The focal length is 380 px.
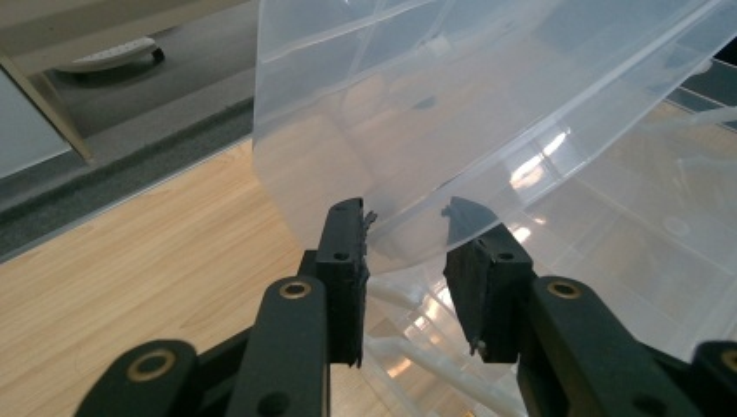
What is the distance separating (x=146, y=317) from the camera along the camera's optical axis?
332mm

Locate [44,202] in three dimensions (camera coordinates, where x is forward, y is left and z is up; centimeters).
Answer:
(113.8, 98.4, 1.6)

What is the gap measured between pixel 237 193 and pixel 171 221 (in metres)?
0.074

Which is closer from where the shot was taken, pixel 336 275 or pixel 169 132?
pixel 336 275

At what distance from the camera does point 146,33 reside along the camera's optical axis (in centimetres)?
117.8

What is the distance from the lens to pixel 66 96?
1.446 metres

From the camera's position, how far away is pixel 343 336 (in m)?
0.080

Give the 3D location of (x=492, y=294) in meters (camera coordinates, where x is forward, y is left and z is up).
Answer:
(0.077, -0.026, -0.018)

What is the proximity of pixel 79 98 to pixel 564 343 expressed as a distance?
72.73 inches

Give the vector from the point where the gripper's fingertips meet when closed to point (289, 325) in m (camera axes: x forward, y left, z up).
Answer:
(-0.050, 0.024, -0.013)

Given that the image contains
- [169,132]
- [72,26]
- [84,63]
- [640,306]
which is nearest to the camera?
[640,306]

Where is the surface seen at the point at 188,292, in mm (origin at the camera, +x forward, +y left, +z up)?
(346, 165, -79)

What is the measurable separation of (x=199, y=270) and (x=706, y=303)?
1.539ft

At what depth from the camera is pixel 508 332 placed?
7.9cm

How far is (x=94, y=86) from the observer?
1.490 meters

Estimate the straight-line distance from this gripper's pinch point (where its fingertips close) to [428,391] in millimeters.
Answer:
225

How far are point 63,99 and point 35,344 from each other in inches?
59.99

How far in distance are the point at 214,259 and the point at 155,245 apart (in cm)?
6.7

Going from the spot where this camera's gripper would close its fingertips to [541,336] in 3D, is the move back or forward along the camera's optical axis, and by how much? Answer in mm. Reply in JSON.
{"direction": "back", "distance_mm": 47}

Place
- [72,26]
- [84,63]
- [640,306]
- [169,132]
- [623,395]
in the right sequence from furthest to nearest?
[84,63]
[169,132]
[72,26]
[640,306]
[623,395]

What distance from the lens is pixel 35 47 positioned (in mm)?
1020

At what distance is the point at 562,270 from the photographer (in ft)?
1.156

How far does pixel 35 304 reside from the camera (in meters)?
0.340

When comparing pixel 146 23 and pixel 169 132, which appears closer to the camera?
pixel 146 23

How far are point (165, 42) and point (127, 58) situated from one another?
10.89 inches

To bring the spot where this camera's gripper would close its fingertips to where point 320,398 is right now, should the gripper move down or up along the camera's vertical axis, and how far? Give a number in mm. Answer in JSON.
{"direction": "down", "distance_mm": 18}
